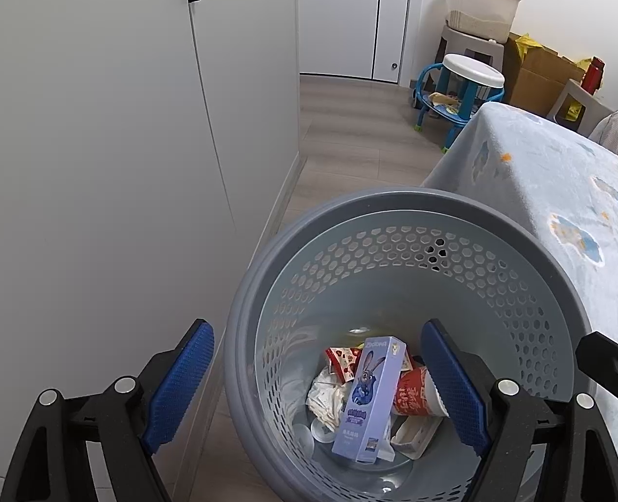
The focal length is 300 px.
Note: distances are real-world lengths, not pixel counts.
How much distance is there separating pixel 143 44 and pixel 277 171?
0.59 metres

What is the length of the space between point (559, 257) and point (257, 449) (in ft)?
0.97

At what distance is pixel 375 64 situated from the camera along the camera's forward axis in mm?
1474

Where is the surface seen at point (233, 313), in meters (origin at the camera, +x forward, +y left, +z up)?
(0.174, 0.046, -0.038)

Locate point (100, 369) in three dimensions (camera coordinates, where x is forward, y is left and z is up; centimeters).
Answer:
(24.8, 22.7, -12.8)

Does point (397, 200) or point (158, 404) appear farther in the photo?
point (397, 200)

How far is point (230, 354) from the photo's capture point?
155 mm

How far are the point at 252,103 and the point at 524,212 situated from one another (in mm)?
506

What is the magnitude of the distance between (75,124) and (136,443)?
25.2 cm

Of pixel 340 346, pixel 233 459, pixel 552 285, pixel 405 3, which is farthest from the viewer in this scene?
pixel 405 3

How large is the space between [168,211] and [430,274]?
32.0 cm

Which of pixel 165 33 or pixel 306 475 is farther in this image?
pixel 165 33

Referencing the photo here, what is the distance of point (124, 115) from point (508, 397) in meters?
0.34

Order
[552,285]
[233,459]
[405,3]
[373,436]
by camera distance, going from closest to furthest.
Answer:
[552,285]
[373,436]
[233,459]
[405,3]

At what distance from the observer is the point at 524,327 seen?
0.702 feet

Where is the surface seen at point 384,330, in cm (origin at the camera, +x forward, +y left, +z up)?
(37.2, -9.8, -10.4)

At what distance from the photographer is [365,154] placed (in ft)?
3.56

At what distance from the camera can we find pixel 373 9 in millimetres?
1205

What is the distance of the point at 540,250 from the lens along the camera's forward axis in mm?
192

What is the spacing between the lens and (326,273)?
26.7 cm

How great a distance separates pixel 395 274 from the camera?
11.93 inches

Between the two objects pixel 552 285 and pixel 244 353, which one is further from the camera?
pixel 552 285

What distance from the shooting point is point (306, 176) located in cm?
99.2
